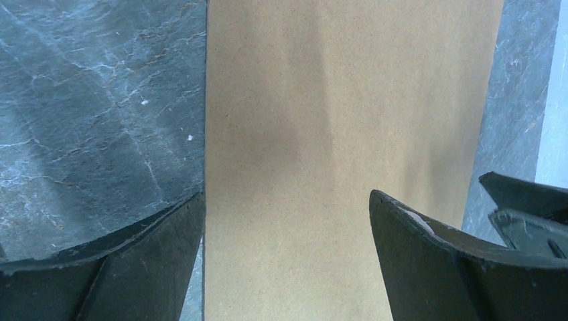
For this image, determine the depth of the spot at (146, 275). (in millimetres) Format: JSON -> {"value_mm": 88}
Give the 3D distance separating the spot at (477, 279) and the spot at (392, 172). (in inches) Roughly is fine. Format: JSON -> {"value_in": 7}
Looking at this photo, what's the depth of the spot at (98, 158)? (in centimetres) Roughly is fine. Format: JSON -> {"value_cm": 12}
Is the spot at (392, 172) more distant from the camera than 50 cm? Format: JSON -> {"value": false}
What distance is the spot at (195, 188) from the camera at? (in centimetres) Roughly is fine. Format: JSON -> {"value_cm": 15}
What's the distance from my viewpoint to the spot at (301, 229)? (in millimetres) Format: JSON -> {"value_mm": 195}
